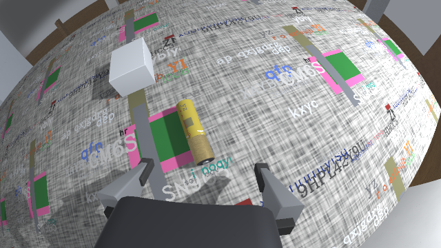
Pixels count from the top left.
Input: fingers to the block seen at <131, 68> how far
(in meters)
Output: Close to 0.138 m.
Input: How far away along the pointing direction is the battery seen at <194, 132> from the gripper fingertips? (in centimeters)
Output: 3.1 cm ahead.
